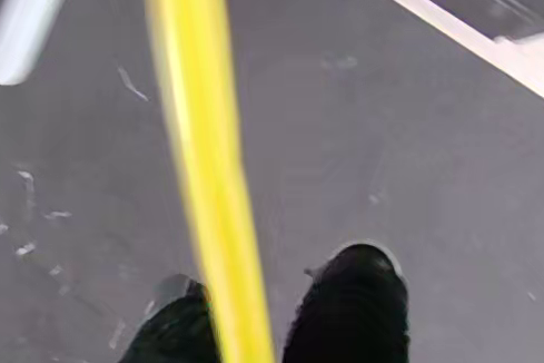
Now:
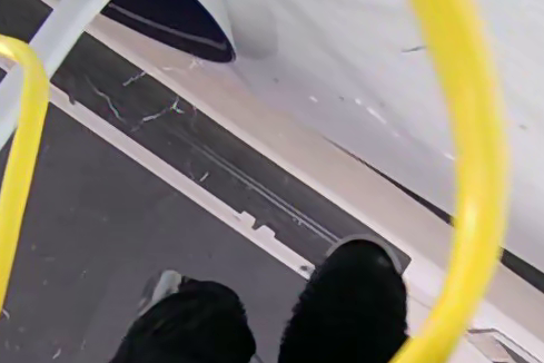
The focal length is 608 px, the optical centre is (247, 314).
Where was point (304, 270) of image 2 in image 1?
[449, 26]
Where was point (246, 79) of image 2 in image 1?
out of view
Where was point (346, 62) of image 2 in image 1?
out of view
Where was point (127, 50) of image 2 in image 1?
out of view
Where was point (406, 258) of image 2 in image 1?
out of view
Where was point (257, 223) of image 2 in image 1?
out of view
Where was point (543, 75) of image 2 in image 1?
out of view
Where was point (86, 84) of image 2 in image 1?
out of view
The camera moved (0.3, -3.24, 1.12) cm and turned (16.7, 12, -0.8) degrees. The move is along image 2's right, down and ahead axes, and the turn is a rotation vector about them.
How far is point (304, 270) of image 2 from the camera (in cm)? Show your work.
In image 1: (449, 26)
Lens distortion: small
Corrected for the turn = (449, 26) rotated by (-16.7, -12, 0.8) degrees = (306, 231)
Parallax in y = 231 - 270 = -39 px
Pixels from centre = 231 - 314 = -83 px
Depth = (focal length · move down - pixels from centre · move ahead) / parallax = (608 · (-3.24) - (-83) · 1.12) / (-39) = (-1969.92 - (-92.96)) / (-39) = -1876.96 / (-39) = 48.1 cm
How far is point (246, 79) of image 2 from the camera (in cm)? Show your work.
In image 1: out of view, so can't triangulate
Estimated depth ≈ 40.8 cm
